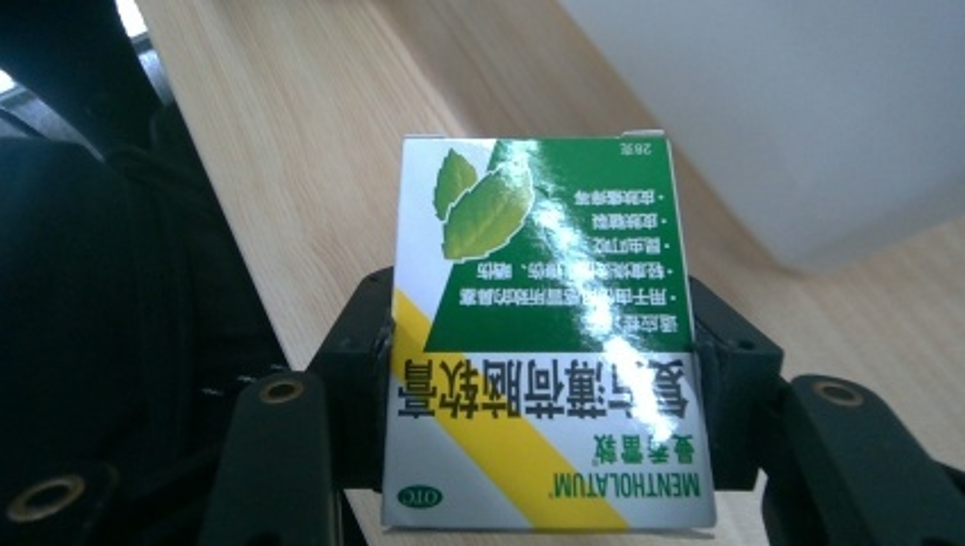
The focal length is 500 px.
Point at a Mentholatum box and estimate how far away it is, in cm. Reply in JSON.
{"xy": [547, 437], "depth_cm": 6.9}
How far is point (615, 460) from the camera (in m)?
0.067
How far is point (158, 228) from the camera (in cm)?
24.9
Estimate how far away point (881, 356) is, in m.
0.151
